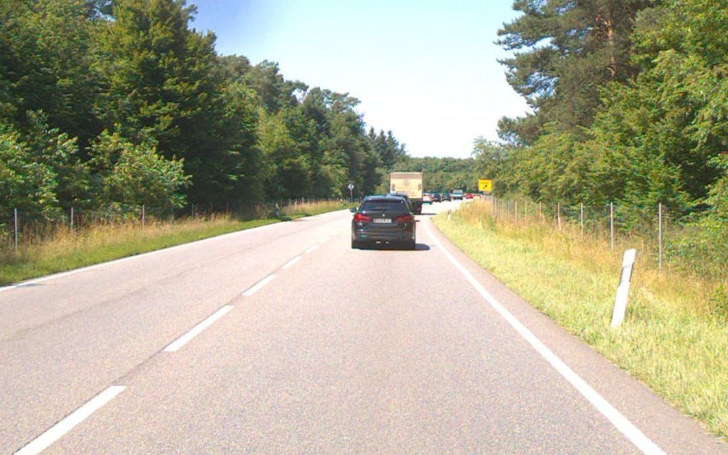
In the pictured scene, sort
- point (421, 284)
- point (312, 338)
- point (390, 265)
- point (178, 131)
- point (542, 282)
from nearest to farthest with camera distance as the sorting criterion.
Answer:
point (312, 338) < point (542, 282) < point (421, 284) < point (390, 265) < point (178, 131)

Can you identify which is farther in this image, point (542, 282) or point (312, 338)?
point (542, 282)

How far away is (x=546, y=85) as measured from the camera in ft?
203

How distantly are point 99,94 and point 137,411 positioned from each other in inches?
2026

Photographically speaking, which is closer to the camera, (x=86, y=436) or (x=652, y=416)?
(x=86, y=436)

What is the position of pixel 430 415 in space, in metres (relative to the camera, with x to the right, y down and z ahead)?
(0.47, 1.26, 7.42)

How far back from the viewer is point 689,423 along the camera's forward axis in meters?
7.21

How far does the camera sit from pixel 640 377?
29.6 ft

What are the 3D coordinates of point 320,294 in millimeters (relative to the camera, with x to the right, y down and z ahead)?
(-669, 985, 16325)

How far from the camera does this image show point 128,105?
5211 centimetres

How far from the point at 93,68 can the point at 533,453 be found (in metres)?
47.4

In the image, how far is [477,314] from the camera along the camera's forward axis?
1366 centimetres

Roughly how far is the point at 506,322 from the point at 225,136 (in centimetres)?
4970

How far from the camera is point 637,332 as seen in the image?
10710mm

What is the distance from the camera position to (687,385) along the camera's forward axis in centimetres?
820

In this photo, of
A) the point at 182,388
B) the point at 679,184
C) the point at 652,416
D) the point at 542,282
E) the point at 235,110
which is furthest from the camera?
the point at 235,110

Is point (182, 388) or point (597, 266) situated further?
point (597, 266)

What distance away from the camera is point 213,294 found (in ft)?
52.5

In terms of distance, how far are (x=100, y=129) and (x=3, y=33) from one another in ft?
28.2

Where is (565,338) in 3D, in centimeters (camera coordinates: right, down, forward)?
(220, 115, 1146)

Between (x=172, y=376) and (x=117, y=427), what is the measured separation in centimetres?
191

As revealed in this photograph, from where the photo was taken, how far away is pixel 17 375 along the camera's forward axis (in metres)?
9.04

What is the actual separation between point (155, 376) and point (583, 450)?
3.93m
